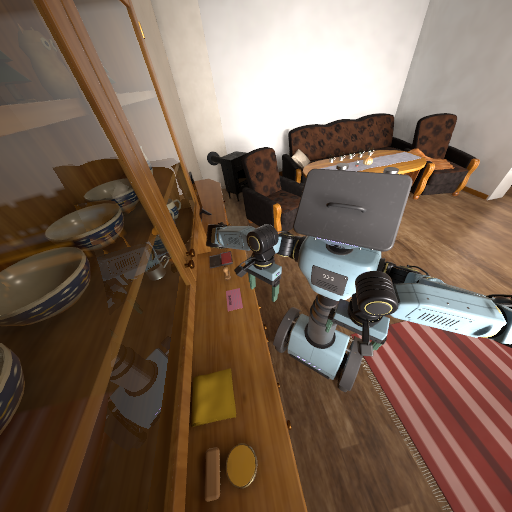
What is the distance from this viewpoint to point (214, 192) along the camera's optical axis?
2.178m

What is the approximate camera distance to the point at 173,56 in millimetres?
2791

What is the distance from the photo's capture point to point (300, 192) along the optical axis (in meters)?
2.638

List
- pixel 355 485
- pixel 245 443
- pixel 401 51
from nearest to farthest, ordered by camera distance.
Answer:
1. pixel 245 443
2. pixel 355 485
3. pixel 401 51

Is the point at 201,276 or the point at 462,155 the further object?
the point at 462,155

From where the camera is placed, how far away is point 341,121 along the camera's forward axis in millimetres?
3401

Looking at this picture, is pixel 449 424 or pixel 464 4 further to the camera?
pixel 464 4

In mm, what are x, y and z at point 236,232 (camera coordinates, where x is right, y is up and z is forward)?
(-59, 71, 594)

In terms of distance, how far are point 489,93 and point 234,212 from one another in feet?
12.448

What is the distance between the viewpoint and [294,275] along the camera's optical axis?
7.141 feet

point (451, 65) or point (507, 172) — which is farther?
point (451, 65)

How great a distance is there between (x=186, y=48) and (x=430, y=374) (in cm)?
457.3

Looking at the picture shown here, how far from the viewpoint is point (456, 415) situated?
1.202 m

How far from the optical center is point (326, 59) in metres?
3.220

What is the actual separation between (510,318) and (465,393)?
153.1 cm

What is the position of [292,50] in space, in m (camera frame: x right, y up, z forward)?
(0.573, 3.225, 3.074)

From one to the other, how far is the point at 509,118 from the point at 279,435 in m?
4.263

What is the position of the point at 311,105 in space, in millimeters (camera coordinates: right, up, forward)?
(1018, 2761, 3593)

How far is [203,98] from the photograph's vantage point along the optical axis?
10.328 feet

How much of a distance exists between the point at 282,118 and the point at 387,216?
13.019 ft

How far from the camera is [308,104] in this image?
357.4 centimetres

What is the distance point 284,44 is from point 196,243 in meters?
3.933

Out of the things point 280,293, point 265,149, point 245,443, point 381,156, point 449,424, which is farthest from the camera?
point 381,156
